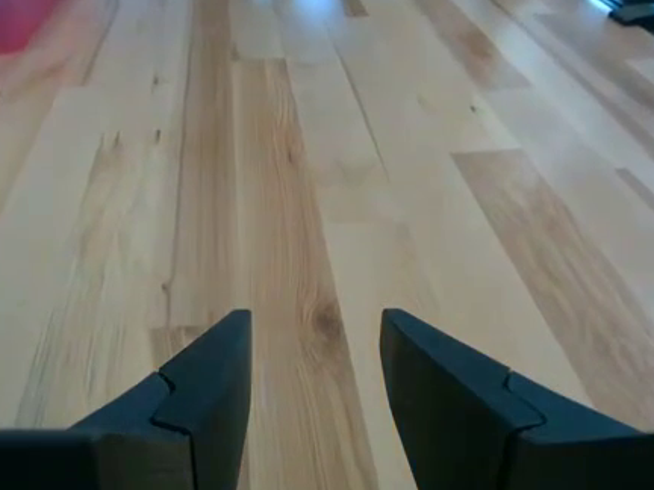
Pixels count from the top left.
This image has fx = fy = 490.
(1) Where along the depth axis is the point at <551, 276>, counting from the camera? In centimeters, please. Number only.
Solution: 24.2
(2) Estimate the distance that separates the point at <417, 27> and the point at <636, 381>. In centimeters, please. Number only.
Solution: 35.4
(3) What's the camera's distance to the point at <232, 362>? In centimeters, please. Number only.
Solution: 7.9
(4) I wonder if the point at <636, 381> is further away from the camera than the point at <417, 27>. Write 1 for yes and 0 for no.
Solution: 0
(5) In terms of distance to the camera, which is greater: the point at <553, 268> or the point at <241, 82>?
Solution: point at <241, 82>
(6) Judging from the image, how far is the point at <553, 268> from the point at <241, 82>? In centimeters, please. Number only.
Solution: 25.1
